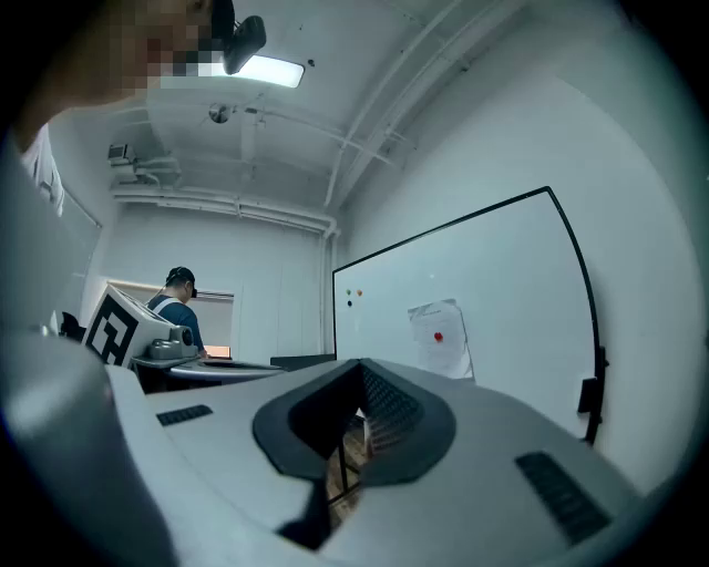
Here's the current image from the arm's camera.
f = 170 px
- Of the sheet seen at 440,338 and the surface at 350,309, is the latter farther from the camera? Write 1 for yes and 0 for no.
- 1
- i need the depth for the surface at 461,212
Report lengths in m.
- About 1.038 m.
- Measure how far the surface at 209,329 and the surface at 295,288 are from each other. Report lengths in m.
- About 1.110 m.
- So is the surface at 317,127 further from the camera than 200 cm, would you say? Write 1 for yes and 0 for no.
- 0
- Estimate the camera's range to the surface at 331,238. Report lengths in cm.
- About 245.9 cm.
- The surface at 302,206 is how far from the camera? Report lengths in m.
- About 2.049 m.
